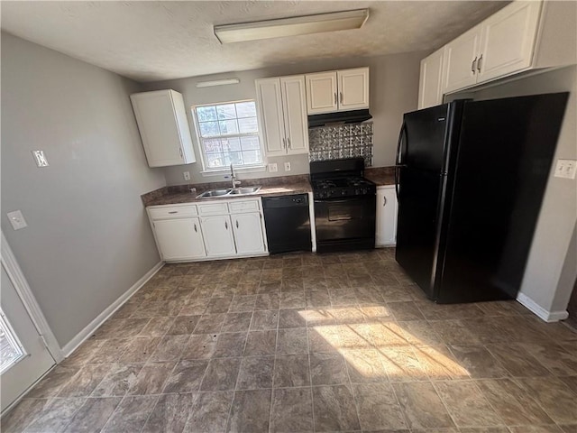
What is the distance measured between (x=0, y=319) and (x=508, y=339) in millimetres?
3402

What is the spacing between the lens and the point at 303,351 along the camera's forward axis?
65.8 inches

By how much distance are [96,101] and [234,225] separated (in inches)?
74.1

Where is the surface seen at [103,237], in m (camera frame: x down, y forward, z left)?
(0.21, 2.27, 1.80)

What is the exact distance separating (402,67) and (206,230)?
3.20 meters

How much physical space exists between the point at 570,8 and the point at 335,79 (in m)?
1.79

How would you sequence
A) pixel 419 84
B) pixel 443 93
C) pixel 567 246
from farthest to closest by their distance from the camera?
pixel 419 84 > pixel 443 93 > pixel 567 246

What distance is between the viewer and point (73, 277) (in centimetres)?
194

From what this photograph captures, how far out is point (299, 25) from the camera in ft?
5.99

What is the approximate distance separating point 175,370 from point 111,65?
291 centimetres

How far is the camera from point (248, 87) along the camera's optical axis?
306 cm

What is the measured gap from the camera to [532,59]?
56.8 inches

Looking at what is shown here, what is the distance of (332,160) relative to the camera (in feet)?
10.5

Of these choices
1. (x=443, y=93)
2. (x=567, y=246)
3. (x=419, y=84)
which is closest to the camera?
(x=567, y=246)

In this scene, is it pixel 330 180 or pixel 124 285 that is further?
pixel 330 180

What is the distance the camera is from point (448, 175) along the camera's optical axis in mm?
1699

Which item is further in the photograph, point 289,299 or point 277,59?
point 277,59

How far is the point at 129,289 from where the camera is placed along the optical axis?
2535 millimetres

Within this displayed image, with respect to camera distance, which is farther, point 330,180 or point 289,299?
point 330,180

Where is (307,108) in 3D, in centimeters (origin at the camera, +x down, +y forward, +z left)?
(-130, 282, -23)

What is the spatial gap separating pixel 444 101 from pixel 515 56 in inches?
37.6

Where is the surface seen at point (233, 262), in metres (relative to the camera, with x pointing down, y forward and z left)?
(0.61, 3.06, 0.72)

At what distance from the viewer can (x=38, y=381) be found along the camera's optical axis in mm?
1633
